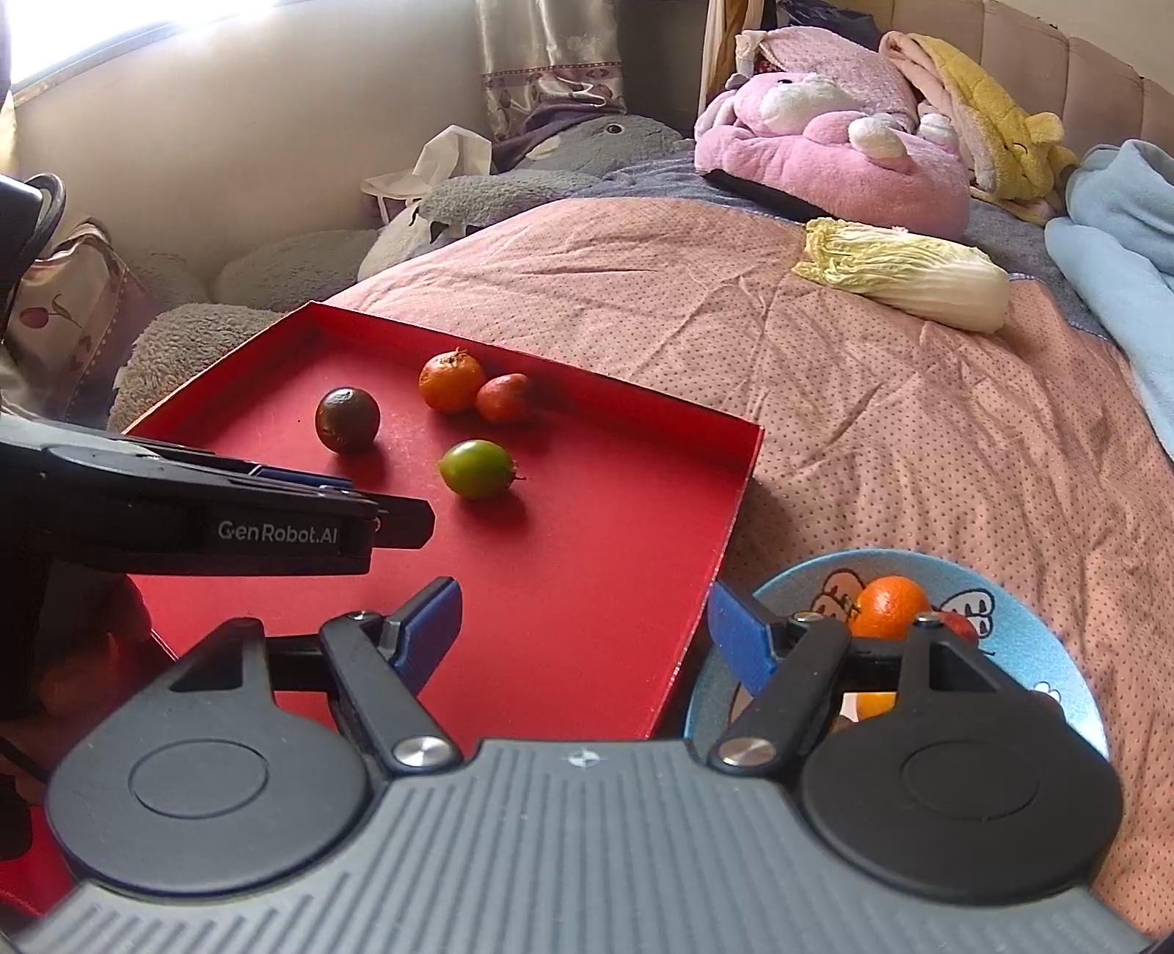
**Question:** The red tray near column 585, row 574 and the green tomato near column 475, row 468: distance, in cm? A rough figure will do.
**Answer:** My estimate is 7 cm.

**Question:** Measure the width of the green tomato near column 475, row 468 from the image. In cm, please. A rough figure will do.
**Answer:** About 3 cm.

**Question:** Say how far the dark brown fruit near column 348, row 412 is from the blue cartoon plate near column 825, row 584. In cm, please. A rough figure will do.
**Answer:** 25 cm or so.

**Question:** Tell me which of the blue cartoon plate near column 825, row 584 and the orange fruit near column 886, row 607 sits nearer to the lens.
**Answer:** Looks like the orange fruit.

